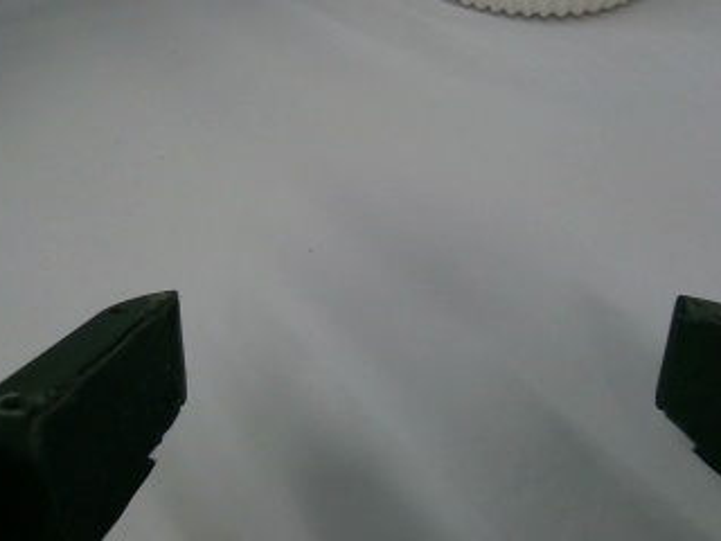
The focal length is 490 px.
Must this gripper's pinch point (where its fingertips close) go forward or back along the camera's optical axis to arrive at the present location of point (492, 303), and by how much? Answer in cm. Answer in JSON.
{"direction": "forward", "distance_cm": 2.4}

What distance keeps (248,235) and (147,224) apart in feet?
0.124

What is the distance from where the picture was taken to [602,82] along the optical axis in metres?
0.185

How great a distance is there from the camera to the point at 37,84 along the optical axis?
233 millimetres

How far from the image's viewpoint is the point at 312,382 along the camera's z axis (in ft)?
0.421

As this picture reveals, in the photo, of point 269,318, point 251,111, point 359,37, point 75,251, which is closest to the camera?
point 269,318

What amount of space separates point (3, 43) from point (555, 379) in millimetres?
312

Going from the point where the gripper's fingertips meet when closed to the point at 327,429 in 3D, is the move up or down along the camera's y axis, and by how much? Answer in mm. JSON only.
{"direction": "down", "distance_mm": 33}

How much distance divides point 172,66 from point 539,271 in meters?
0.189

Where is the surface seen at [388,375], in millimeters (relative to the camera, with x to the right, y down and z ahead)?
(7, 27, 127)

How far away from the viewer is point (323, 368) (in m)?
0.130

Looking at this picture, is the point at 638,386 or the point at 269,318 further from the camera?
the point at 269,318

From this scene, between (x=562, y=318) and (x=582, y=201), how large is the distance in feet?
0.144

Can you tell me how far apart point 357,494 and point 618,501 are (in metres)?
0.057

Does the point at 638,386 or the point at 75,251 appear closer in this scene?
the point at 638,386

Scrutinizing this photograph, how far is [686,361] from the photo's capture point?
79 millimetres

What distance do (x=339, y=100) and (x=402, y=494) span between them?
14.8 centimetres

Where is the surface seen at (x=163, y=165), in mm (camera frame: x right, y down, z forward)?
(-75, -40, 187)

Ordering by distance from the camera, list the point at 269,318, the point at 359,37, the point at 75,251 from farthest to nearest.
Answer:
1. the point at 359,37
2. the point at 75,251
3. the point at 269,318

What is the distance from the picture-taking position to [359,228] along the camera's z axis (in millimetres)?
157

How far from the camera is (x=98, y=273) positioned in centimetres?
15.9

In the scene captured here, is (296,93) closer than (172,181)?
No

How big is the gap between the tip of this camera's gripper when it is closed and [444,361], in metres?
0.025

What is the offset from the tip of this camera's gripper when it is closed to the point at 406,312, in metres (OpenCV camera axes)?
(0.002, 0.005, 0.025)

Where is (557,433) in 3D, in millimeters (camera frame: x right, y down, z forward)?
(46, 38, 114)

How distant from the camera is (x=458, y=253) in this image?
147 millimetres

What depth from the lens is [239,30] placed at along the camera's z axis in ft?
0.780
